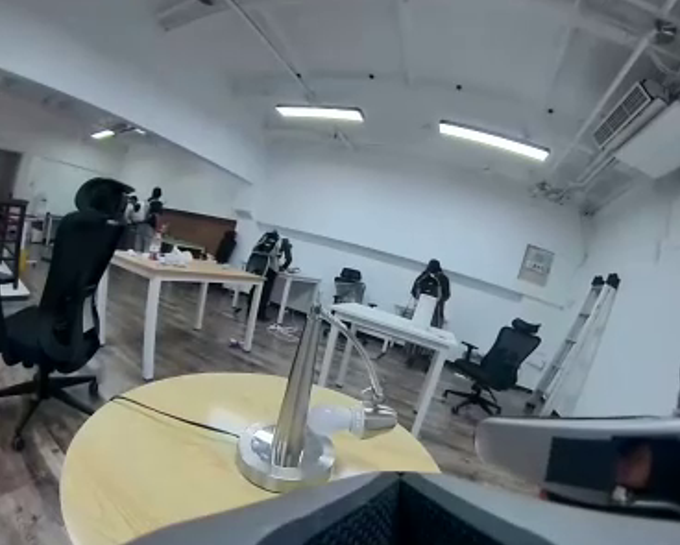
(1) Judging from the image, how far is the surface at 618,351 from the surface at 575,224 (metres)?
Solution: 2.278 m.
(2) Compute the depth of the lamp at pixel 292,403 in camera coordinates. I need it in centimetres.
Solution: 36.7 cm.
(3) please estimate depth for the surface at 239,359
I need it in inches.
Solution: 97.2 in.
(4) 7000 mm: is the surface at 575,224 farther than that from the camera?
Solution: No.
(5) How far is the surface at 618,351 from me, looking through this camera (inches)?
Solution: 73.0 in.
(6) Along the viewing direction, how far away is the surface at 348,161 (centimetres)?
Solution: 483.2 cm.
